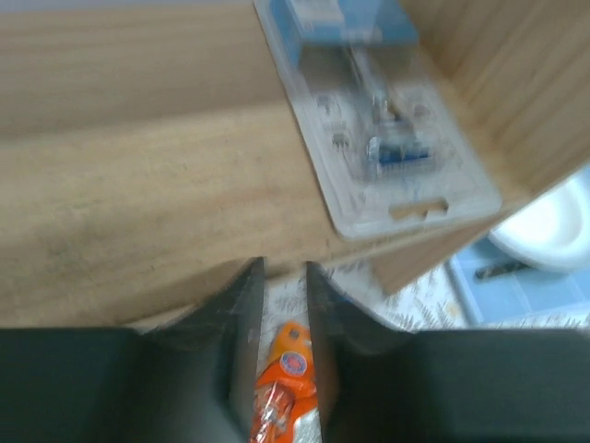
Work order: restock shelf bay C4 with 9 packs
Prompt: The point located at x=288, y=388: how much farther than point x=87, y=99? Use a full sentence.
Response: The offset in depth of the point located at x=288, y=388 relative to point x=87, y=99 is 12.7 centimeters.

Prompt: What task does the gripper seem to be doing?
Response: picking up or placing a package on a shelf

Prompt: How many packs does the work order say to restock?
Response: 9 packs

Prompt: Tell me which of point x=136, y=315 and point x=223, y=202 sits nearer to the lens. Use a full sentence.
Response: Weighing point x=136, y=315 against point x=223, y=202 for camera distance, the nearer is point x=136, y=315.

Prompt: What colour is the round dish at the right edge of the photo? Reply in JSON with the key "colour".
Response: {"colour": "white"}

Prompt: Work out how far point x=211, y=354 is from point x=21, y=295. Use a full sentence.
Response: Measured point to point, point x=211, y=354 and point x=21, y=295 are 13.9 centimeters apart.

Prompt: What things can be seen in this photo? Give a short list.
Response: wooden shelf, clear plastic package, orange object, white round dish, dark gripper fingers

Prompt: Could you figure out which of point x=211, y=354 and point x=89, y=251 is farther away? Use a full sentence.
Response: Given point x=211, y=354 and point x=89, y=251, the farther one from the lens is point x=89, y=251.

